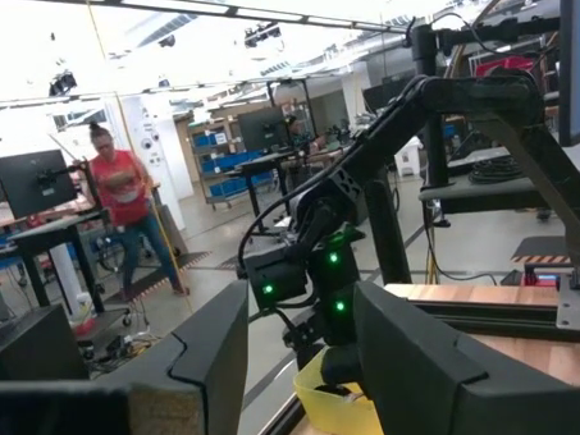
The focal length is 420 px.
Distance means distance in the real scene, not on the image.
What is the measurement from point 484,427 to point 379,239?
2.057 metres

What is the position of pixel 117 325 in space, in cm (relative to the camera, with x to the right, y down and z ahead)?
(-142.8, 89.3, 331.2)

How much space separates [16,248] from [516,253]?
342.6 cm

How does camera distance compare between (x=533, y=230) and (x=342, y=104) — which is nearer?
(x=533, y=230)

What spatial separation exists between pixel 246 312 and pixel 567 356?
633 millimetres

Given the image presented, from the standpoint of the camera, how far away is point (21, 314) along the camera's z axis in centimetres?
252.3

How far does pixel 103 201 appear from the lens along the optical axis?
327.9 cm

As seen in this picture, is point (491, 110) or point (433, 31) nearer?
point (491, 110)

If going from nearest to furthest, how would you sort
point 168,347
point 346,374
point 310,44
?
point 168,347 → point 346,374 → point 310,44

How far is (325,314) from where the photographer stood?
503 millimetres

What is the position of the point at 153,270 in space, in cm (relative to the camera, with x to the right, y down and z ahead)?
(-156.8, 60.7, 463.3)

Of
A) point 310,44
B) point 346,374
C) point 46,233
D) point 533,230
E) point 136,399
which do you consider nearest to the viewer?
point 136,399

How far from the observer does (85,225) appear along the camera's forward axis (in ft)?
11.360

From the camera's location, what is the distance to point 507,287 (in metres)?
0.765

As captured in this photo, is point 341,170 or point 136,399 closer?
point 136,399

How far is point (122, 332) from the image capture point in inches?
125.36

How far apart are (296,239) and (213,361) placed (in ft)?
1.371

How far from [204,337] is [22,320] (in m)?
2.734

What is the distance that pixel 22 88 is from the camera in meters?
4.743

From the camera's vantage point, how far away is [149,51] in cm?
536.2

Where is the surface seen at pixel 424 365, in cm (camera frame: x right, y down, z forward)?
(2.2, 2.5, 7.0)

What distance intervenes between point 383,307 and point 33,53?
225.72 inches

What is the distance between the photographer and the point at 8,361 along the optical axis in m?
1.896
